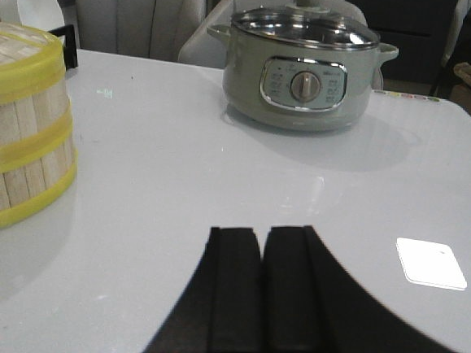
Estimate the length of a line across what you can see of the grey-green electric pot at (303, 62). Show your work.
Real span ≈ 21.2 cm
Edge pixels: (250, 116), (330, 11)
Apparent span = sqrt((330 - 250)^2 + (116 - 11)^2) = 132 px
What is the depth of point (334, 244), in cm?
39.0
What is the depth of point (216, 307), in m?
0.083
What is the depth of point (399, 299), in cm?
34.1
